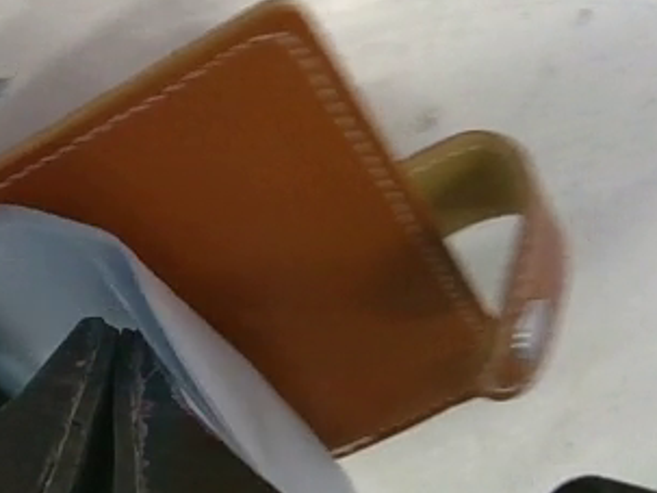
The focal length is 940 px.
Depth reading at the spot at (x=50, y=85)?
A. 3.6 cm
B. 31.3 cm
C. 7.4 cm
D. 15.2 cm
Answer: D. 15.2 cm
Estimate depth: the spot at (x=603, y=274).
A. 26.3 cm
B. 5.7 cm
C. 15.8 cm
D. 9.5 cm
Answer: A. 26.3 cm
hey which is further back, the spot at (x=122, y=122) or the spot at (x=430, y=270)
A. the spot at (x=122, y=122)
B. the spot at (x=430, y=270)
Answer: B. the spot at (x=430, y=270)
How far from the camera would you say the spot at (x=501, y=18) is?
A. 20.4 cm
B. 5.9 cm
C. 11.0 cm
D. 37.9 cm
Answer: A. 20.4 cm
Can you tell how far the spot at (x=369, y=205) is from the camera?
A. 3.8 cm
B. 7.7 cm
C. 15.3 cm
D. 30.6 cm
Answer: C. 15.3 cm
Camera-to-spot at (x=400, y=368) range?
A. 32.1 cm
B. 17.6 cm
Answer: B. 17.6 cm
